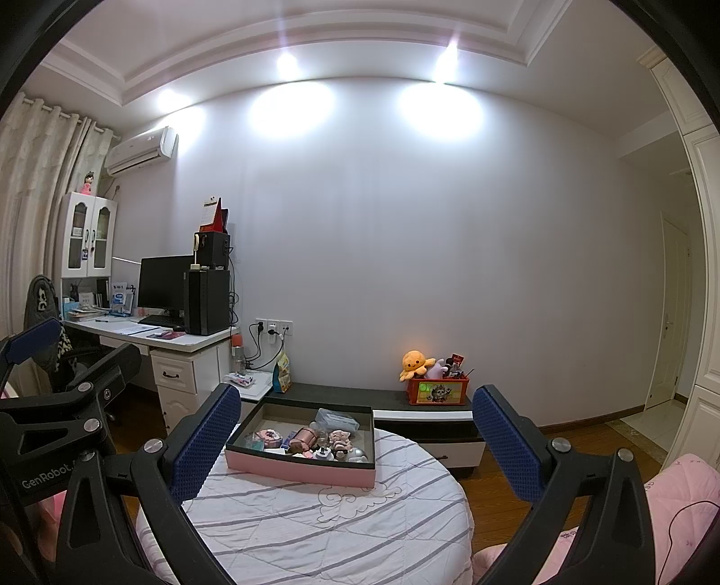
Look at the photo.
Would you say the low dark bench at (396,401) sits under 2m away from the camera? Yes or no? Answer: yes
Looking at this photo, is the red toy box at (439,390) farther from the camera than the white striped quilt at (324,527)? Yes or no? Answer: yes
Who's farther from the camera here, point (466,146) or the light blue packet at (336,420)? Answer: It's point (466,146).
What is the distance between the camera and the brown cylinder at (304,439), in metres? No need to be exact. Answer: I'd estimate 0.50m.
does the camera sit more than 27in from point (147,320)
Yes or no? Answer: yes
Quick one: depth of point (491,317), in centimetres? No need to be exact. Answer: Depth: 155cm.
